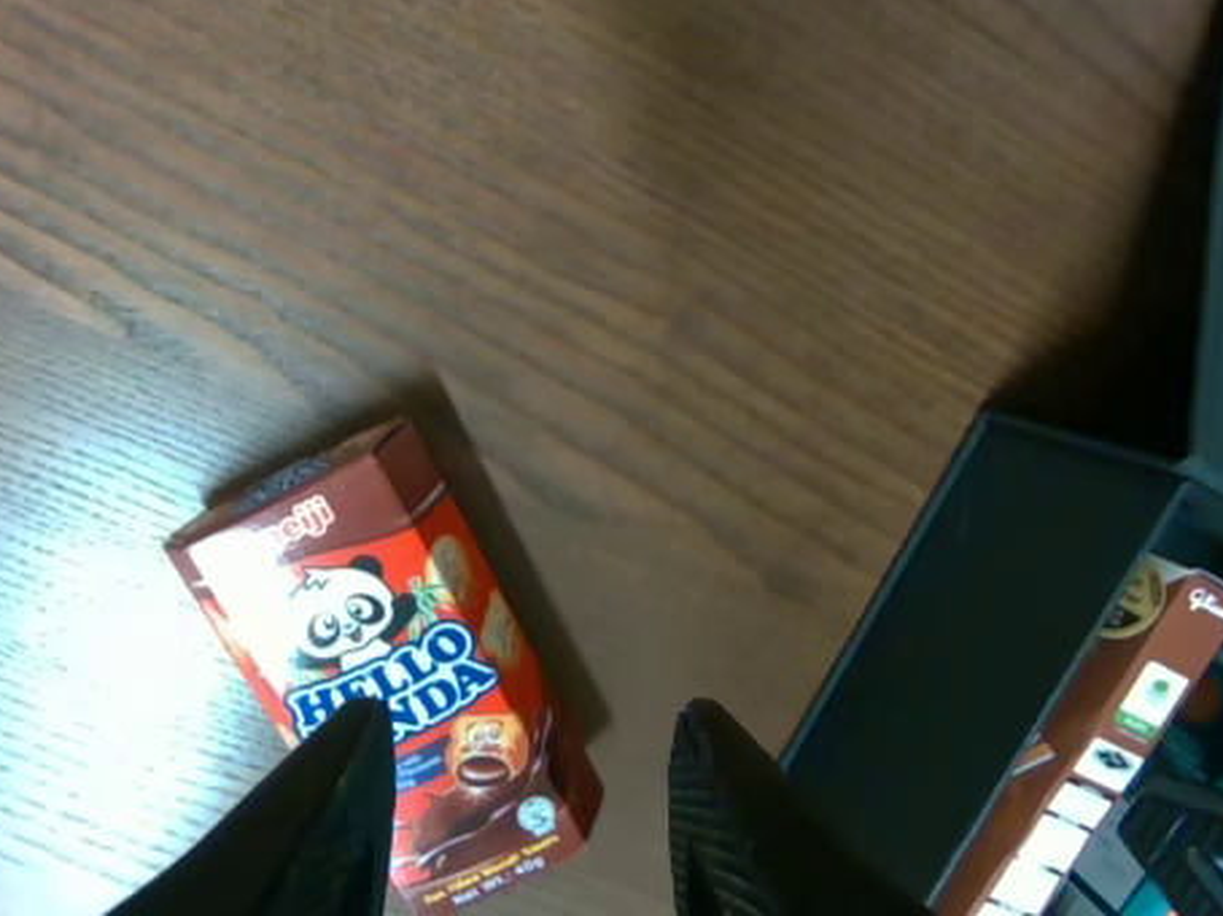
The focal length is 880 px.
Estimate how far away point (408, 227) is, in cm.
26.2
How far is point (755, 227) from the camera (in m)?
0.276
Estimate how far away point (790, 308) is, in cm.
28.3
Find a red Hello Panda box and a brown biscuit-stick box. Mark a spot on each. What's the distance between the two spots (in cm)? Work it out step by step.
Red Hello Panda box: pixel (338, 575), depth ≈ 23.9 cm
Brown biscuit-stick box: pixel (1181, 607), depth ≈ 23.0 cm
Difference across the image ≈ 22.5 cm
Depth difference = 23.9 - 23.0 = 0.9 cm
Straight-line distance = √(difference across the image² + depth difference²) = √(22.5² + 0.9²) = 22.5 cm
